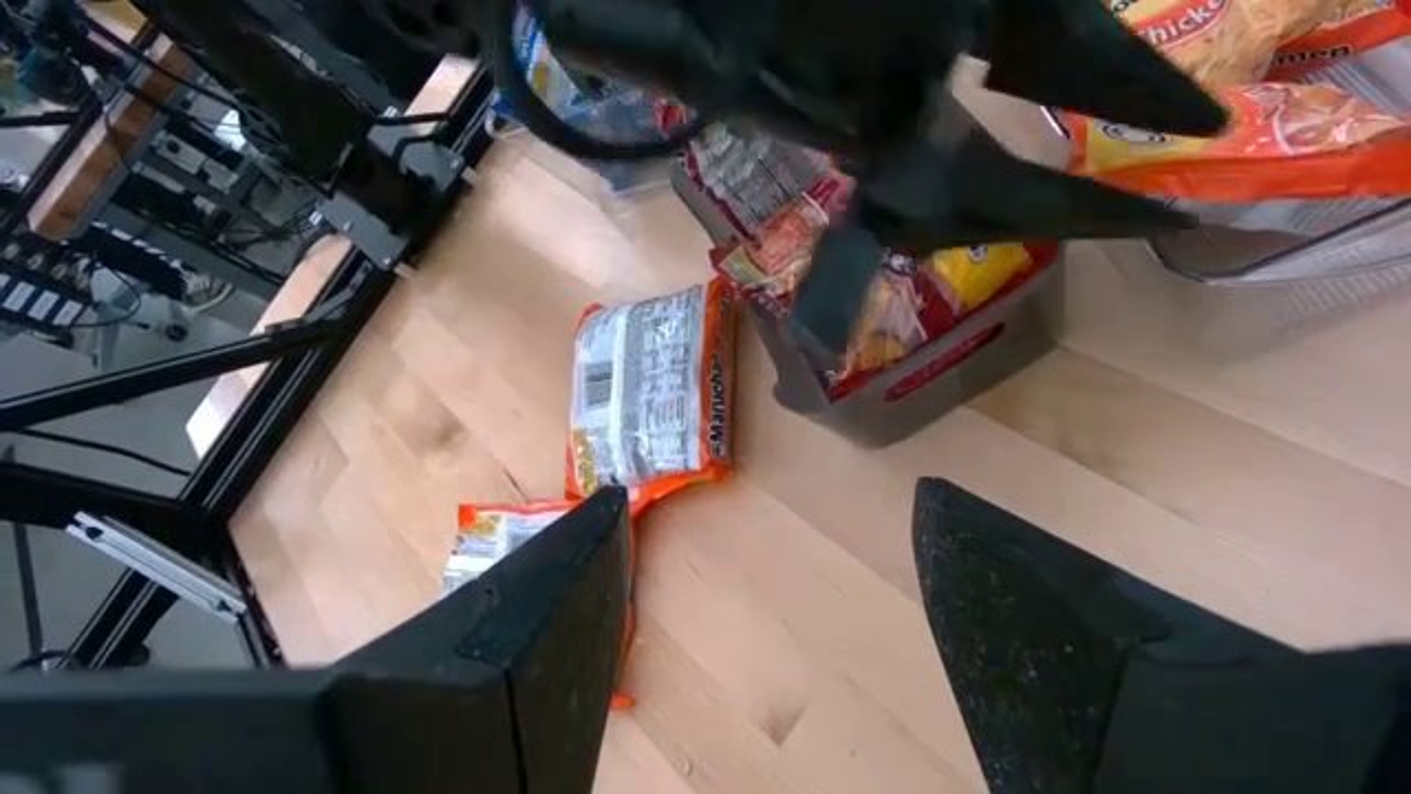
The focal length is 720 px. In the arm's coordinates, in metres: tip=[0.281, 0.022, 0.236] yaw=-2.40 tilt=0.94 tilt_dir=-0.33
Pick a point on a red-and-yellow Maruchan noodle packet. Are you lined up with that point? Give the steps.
Red-and-yellow Maruchan noodle packet: at (653, 345)
Going straight down, the gripper lands at: (1064, 650)
Offset right in the image: about -0.185 m
Offset up in the image: about 0.176 m
Image right, in the arm's axes = (cos(yaw), sin(yaw)) = (cos(-2.40), sin(-2.40)) = (-0.737, -0.675)
Image up, in the arm's axes = (-sin(yaw), cos(yaw)) = (0.675, -0.737)
Move = offset right * image right + offset up * image up = -0.185 * (-0.737, -0.675) + 0.176 * (0.675, -0.737) = (0.255, -0.005) m
New position = tip + move = (0.281, 0.022) + (0.255, -0.005) = (0.536, 0.017) m
Distance to move = sqrt(0.255^2 + (-0.005)^2) = 0.255 m
Lined up (within 0.02 m)? 0.255 >= 0.02, so no
